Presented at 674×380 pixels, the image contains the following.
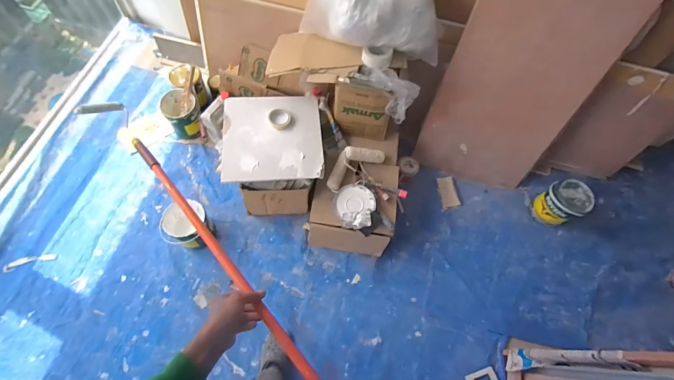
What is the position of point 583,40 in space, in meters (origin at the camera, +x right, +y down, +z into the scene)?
(0.925, -0.563, 1.327)

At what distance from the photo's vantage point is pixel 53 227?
57.50 inches

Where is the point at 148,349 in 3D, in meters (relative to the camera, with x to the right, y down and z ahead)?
(-0.753, 0.634, 1.294)

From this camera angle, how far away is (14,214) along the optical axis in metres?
1.410

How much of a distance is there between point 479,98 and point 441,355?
1.123 m

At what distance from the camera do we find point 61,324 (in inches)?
51.39

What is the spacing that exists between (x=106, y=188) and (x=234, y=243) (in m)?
0.696

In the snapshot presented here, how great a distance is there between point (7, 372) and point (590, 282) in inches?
96.27

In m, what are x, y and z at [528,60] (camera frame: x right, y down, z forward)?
(0.767, -0.520, 1.407)

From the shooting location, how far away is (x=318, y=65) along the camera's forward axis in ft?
4.491

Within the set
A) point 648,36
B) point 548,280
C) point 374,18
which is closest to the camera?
point 374,18

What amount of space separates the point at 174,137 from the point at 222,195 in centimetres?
45.2

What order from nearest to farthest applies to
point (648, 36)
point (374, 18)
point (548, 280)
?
point (374, 18) → point (648, 36) → point (548, 280)

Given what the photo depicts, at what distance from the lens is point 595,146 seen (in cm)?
173.4

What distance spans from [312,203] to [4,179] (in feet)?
4.534

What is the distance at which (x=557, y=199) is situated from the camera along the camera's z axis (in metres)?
1.574

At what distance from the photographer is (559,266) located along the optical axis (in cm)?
163.4

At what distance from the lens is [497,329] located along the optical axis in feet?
4.854

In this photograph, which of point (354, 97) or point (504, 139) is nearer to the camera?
point (354, 97)

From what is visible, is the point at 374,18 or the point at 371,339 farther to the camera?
the point at 371,339

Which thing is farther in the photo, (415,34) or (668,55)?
(668,55)

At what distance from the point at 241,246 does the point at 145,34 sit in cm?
153.9

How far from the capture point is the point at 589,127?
1661mm
